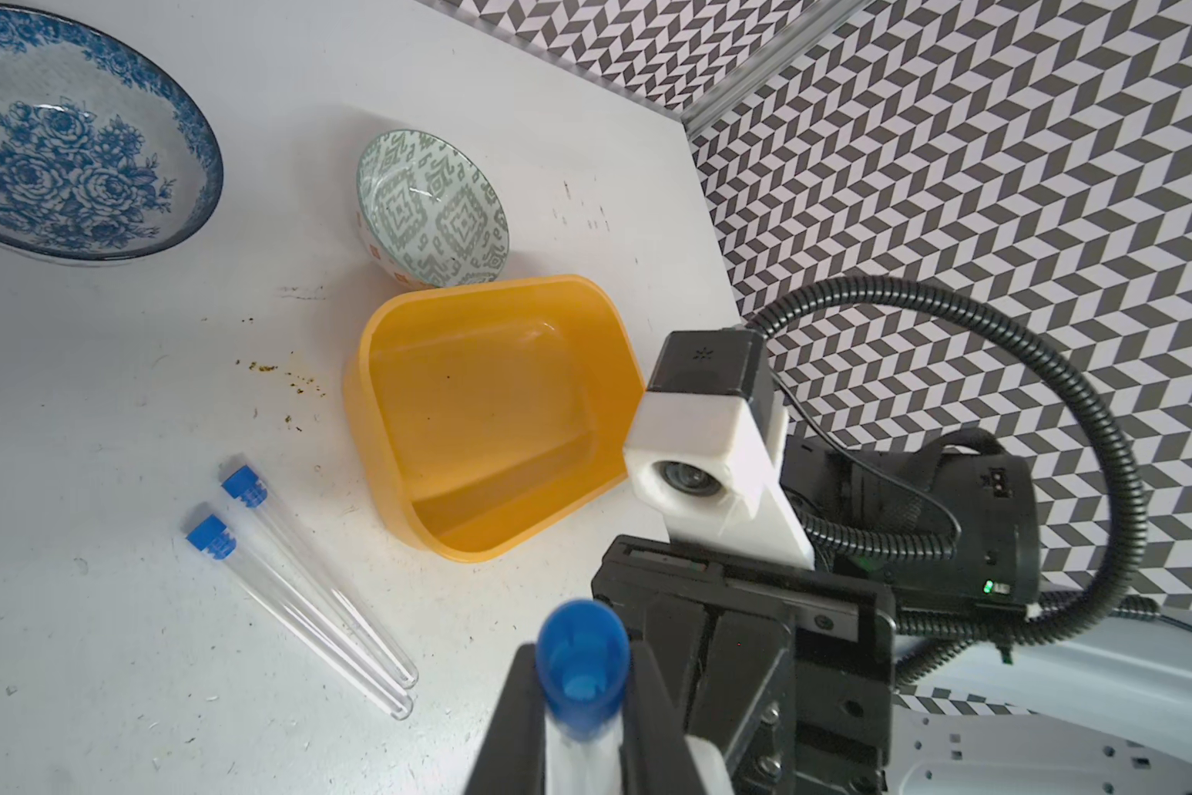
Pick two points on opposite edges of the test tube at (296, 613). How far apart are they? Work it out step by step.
Actual size ≈ 16.8 cm
Edges: (199, 525), (409, 715)
Size in pixels = √((409 − 199)² + (715 − 525)²) = 283 px
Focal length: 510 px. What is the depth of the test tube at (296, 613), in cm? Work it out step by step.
Distance = focal length × actual size ÷ size in pixels = 510 × 16.8 ÷ 283 = 30.3 cm
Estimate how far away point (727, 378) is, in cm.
14.3
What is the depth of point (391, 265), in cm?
35.9
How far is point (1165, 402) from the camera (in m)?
0.536
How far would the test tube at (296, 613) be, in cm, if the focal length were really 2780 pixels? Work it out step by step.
Distance = focal length × actual size ÷ size in pixels = 2780 × 16.8 ÷ 283 = 165.0 cm
